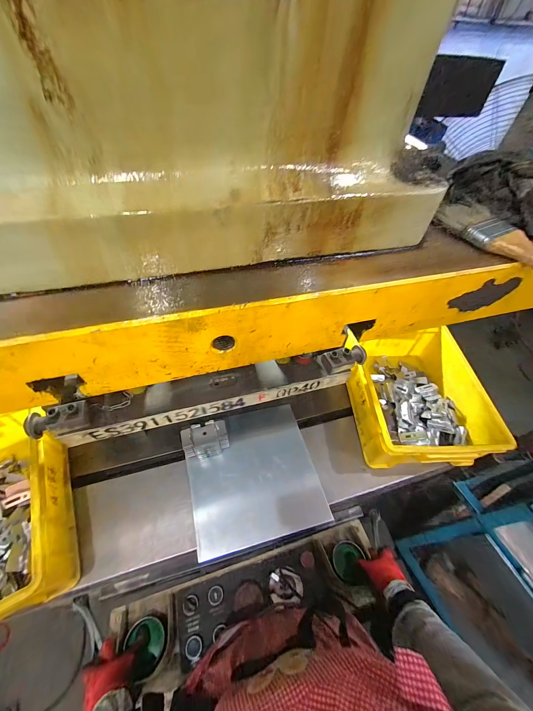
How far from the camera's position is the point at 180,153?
20.3cm

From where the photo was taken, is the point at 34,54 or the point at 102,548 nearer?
the point at 34,54

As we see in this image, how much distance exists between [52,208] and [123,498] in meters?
0.551

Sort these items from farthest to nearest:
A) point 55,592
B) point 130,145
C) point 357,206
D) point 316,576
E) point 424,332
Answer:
point 424,332 > point 316,576 > point 55,592 > point 357,206 > point 130,145

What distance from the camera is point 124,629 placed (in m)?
0.520

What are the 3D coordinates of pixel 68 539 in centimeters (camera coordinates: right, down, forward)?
(-35.4, 32.9, 49.5)

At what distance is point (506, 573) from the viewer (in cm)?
80.7

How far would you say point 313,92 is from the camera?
19.9 cm

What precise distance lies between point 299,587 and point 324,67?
0.785m

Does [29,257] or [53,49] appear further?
[29,257]

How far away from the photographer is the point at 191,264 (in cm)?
24.9

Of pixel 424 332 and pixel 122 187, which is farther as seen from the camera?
pixel 424 332

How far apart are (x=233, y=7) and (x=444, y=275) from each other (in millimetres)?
264

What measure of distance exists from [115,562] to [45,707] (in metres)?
1.373

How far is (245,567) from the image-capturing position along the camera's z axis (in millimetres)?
607

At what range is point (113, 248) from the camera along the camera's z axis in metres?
0.220

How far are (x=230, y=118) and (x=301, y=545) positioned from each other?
74.7cm

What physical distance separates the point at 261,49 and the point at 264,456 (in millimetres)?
616

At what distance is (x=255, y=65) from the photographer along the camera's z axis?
7.07 inches

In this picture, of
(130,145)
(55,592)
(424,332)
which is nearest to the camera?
(130,145)

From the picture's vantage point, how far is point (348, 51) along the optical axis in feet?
0.614

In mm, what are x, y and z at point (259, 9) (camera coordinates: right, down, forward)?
(-4, -202, 161)

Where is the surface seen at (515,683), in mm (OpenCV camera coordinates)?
(908, 1192, 1006)
